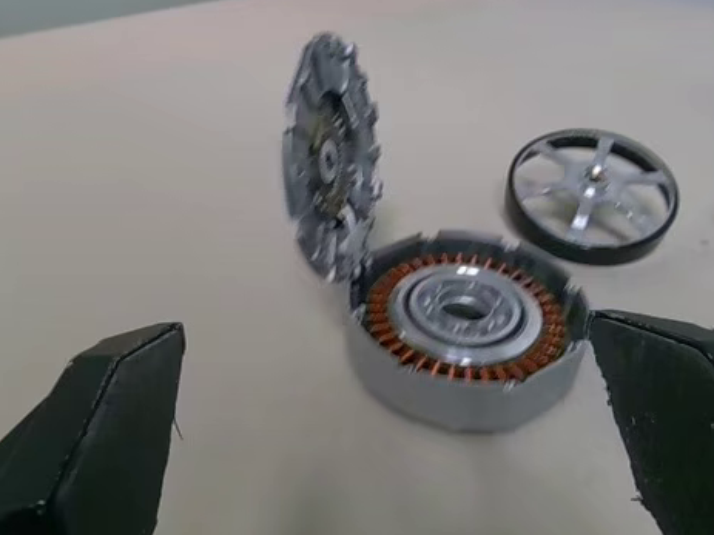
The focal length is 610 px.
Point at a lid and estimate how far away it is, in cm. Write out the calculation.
Pixel: (333, 187)
Endpoints: (325, 34), (336, 279)
Span in pixels = √((336 - 325)² + (279 - 34)²) = 245 px
Physical span ≈ 7.0 cm
Distance = focal length × physical span / span in pixels = 610 × 7.0 / 245 = 17.4 cm
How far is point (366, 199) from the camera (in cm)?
20.6
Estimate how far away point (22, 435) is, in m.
0.066
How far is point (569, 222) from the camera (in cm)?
25.3
